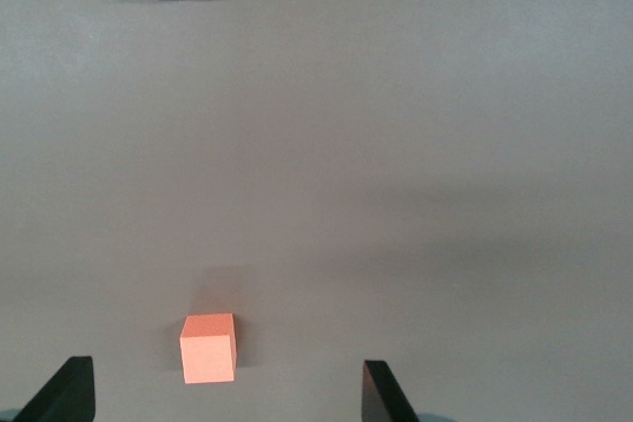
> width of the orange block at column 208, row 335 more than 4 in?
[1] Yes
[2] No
2
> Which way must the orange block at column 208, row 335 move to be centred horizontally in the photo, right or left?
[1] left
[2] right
2
